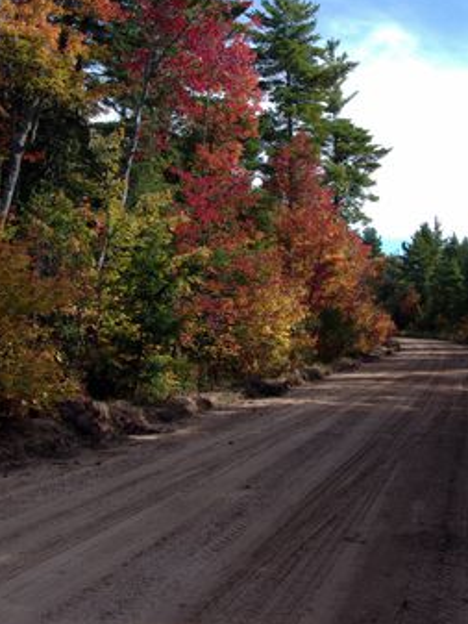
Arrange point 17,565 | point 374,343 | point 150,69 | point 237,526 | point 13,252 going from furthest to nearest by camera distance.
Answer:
point 374,343 → point 150,69 → point 13,252 → point 237,526 → point 17,565

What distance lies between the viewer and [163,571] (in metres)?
5.46

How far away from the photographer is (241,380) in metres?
18.9

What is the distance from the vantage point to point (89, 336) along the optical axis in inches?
527

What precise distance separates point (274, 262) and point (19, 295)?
11250 millimetres

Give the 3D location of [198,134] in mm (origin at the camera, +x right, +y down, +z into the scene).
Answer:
(-1198, -6055, 22466)

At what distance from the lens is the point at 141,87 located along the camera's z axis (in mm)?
15260

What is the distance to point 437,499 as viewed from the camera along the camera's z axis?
777 centimetres

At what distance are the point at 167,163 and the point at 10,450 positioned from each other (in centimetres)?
1322

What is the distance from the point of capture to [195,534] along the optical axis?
6353 mm

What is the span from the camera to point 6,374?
9.29 m

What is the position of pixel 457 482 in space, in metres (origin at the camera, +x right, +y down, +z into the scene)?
(2.78, 2.07, 8.59)

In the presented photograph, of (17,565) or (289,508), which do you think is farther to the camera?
(289,508)

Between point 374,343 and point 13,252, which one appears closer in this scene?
point 13,252

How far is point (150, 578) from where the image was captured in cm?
530

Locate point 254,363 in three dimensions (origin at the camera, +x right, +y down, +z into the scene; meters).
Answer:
(0.59, 1.39, 19.25)

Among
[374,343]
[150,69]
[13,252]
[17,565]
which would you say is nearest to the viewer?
[17,565]

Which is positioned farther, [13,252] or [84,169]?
[84,169]

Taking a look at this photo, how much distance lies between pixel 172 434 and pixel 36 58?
27.9 ft

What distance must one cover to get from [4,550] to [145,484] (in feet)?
8.06

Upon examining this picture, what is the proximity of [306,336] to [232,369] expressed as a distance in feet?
19.8

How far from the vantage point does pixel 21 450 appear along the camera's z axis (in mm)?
9453

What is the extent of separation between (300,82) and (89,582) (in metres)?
30.8
